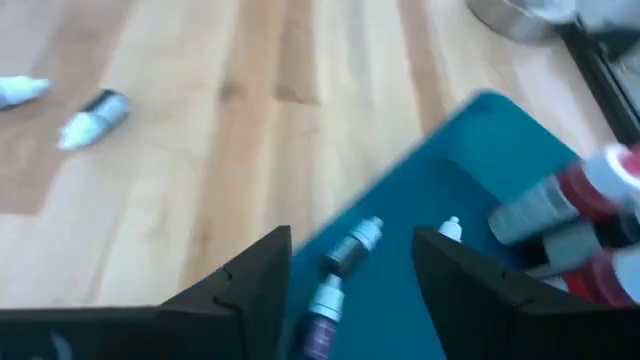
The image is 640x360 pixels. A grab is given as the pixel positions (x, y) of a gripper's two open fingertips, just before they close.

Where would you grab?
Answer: [[73, 114], [126, 137]]

